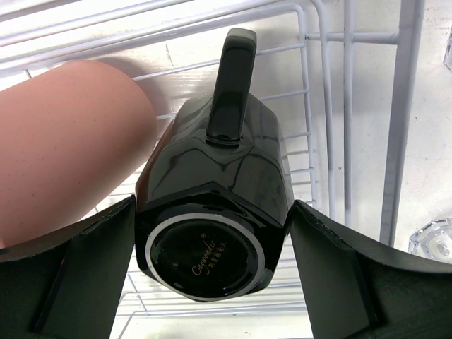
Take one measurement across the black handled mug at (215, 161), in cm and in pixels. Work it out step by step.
True size ≈ 10.1 cm
Opposite edges: (210, 300), (219, 65)
Apparent size = √((219 - 210)² + (300 - 65)²) = 235 px
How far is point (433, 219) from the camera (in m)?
0.243
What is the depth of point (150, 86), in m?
0.212
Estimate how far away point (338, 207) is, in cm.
24.8
